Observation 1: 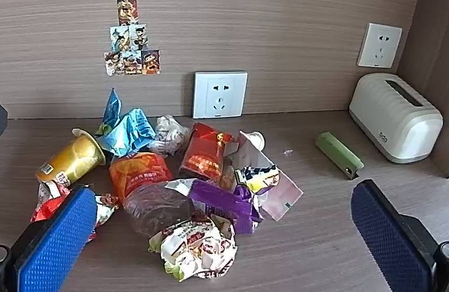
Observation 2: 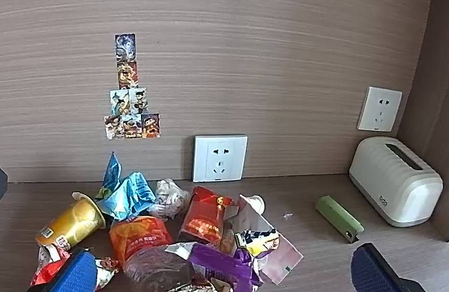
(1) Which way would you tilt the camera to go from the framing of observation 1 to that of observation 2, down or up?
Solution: Up.
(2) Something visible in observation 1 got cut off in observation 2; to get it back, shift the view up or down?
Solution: Down.
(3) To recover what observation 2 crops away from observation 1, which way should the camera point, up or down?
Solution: Down.
